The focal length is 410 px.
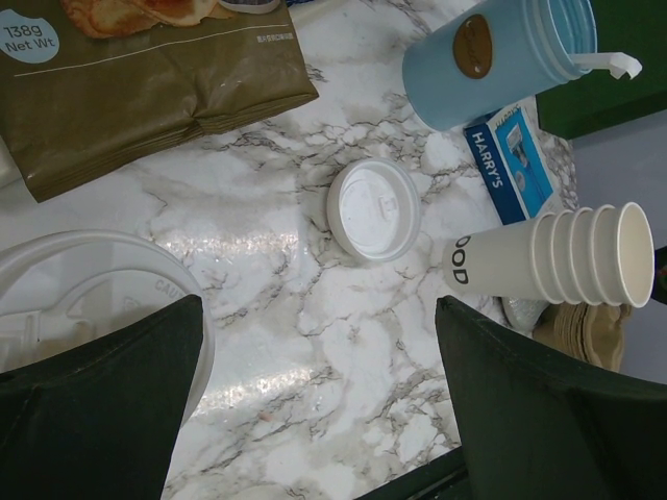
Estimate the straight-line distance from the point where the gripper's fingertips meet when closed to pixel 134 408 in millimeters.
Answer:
69

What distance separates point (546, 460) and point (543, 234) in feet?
1.081

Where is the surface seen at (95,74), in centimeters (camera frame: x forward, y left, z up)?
(21.6, 12.9, 9.7)

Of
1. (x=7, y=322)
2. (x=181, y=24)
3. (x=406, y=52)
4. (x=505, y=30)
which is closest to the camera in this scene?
(x=7, y=322)

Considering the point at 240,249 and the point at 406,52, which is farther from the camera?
the point at 406,52

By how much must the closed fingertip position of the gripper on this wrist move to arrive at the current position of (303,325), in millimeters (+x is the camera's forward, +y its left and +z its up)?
(188, 20, -39)

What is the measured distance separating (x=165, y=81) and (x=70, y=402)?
207mm

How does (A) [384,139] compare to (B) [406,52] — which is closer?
(A) [384,139]

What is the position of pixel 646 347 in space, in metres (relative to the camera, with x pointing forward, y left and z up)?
(0.682, -0.525, -0.156)

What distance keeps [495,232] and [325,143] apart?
0.638ft

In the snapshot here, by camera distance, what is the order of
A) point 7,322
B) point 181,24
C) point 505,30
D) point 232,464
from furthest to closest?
1. point 505,30
2. point 232,464
3. point 181,24
4. point 7,322

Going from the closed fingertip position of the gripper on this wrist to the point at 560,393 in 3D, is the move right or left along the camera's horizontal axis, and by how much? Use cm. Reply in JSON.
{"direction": "right", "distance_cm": 4.4}

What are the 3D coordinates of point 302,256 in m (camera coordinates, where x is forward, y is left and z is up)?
(0.343, 0.028, -0.001)

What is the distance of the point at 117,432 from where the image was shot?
0.298 feet

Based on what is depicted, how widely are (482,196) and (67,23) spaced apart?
454 mm

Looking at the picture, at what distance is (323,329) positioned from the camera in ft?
1.144

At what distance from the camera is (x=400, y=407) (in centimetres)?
39.7

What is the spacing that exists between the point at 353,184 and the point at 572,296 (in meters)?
0.216

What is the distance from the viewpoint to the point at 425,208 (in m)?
0.449

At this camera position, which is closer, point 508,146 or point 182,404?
point 182,404

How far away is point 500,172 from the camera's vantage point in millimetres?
509

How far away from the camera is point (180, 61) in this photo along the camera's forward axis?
0.236 meters

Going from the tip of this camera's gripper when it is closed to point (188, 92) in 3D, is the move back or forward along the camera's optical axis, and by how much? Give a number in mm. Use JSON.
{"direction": "forward", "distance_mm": 89}

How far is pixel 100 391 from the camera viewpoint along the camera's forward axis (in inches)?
3.32

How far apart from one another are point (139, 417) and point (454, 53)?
0.411 m

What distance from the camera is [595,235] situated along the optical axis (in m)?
0.327

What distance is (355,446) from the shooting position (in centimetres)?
35.9
